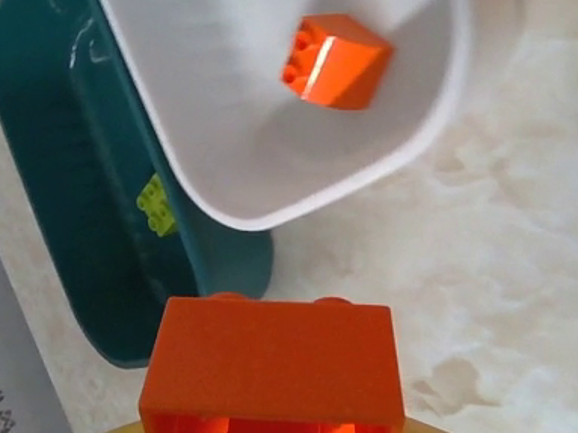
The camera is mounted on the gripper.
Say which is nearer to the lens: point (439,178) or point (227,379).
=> Should be point (227,379).
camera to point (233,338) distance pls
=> Maybe 8.5cm.
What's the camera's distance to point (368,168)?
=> Roughly 20.7cm.
